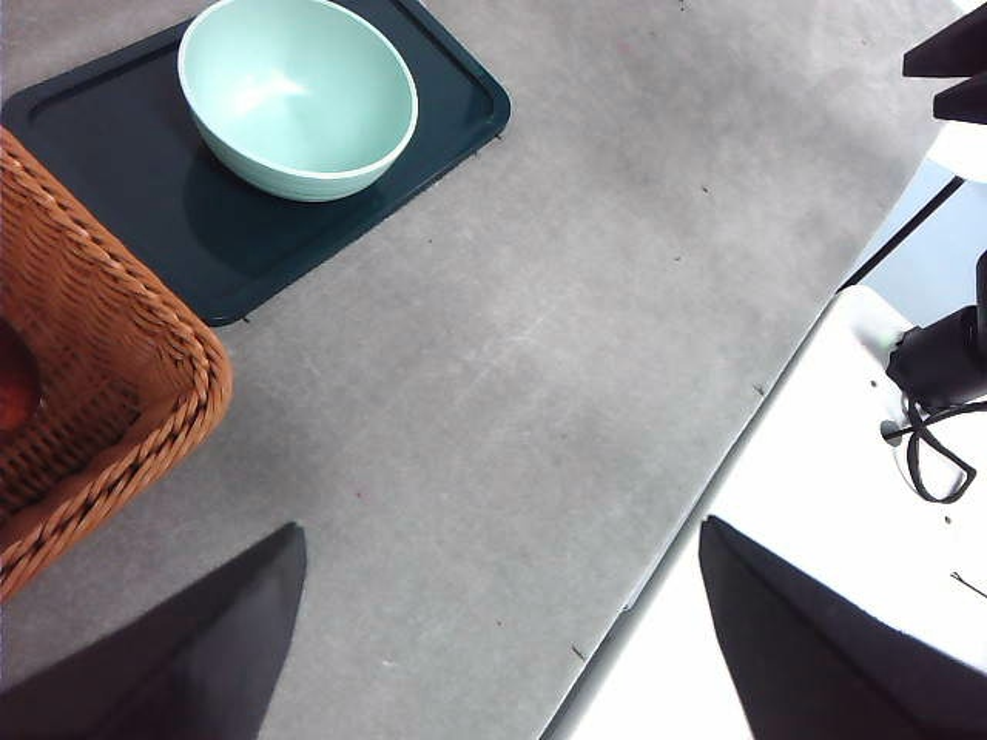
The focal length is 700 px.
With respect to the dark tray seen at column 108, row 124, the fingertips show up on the right side of the frame.
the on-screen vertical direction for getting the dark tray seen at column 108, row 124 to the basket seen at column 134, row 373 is down
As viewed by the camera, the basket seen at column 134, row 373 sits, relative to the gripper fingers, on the left.
